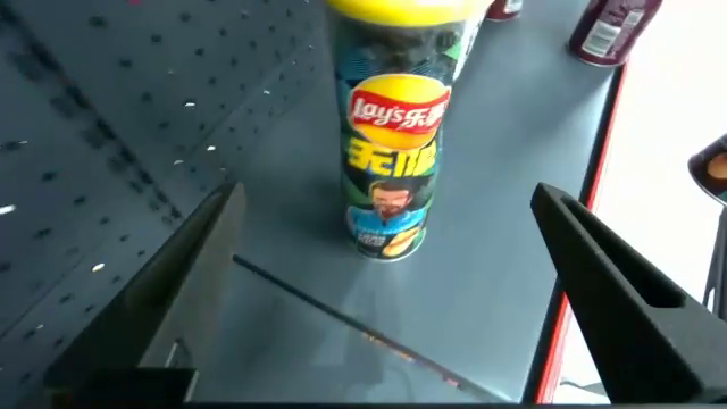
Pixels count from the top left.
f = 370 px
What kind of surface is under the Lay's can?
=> It's on a smooth, dark grey shelf-like surface.
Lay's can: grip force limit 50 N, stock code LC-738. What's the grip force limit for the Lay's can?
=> The grip force limit for the Lay's can is 50 N.
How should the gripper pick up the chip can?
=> Close the jaws gently around the middle of the can and lift it straight up so the chips don't get crushed.
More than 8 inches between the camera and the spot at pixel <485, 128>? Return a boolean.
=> True
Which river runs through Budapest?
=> The Danube runs through Budapest.
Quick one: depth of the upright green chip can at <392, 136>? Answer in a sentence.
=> Along the camera's viewing axis, the upright green chip can at <392, 136> is 7.0 inches out.
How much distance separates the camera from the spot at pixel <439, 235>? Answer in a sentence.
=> Measured from the camera, the spot at pixel <439, 235> is 12.1 inches away.
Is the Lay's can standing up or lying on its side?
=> standing upright
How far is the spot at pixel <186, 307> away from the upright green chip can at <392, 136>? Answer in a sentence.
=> The distance of the spot at pixel <186, 307> from the upright green chip can at <392, 136> is about 4.8 inches.
